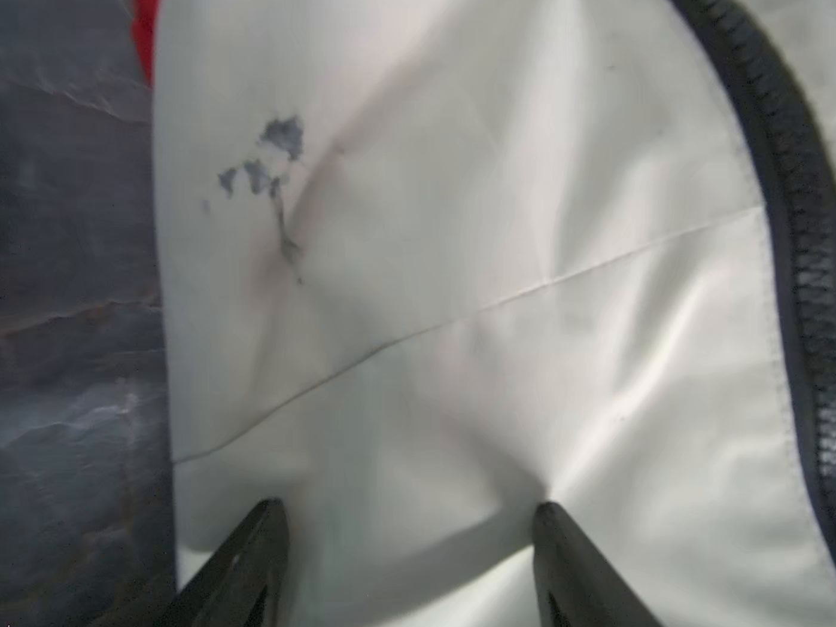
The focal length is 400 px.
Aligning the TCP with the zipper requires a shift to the right.
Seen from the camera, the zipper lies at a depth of 8.2 cm.
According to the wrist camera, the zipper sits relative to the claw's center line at 6.6 cm up.
